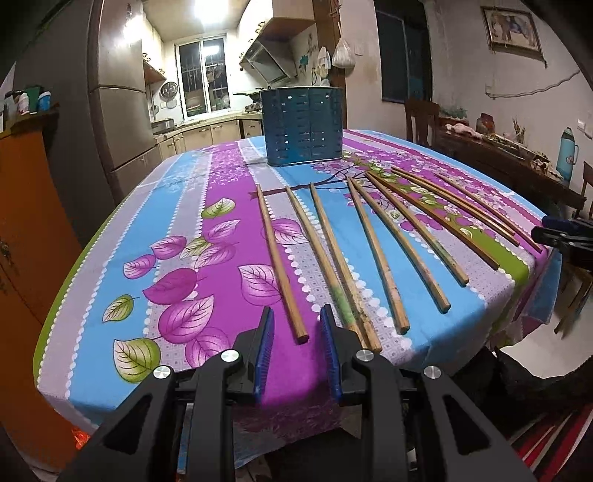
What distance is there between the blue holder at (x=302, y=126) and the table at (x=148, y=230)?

Around 11.6 inches, point to point.

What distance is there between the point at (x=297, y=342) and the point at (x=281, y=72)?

Around 107.7 inches, point to point.

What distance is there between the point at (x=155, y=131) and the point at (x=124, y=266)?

Around 118.2 inches, point to point.

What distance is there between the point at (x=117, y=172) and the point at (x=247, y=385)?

Around 36.8 inches, point to point.

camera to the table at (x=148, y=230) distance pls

It's roughly 9.5 inches from the lens.

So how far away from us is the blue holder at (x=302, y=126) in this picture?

Roughly 13.9 inches from the viewpoint.

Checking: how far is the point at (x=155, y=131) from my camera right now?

Roughly 86.5 inches from the viewpoint.

